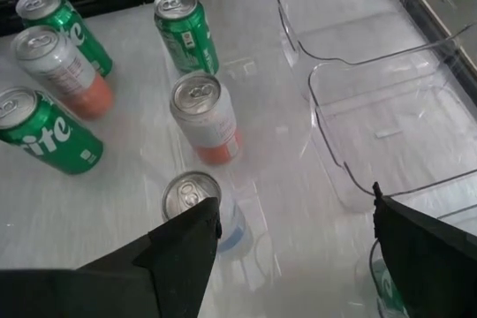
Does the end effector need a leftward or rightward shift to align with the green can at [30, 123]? My answer: left.
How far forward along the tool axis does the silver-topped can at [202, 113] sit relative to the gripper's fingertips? 19.4 centimetres in the pointing direction.
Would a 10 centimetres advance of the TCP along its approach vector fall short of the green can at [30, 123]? Yes
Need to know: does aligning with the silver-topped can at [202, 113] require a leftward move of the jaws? Yes
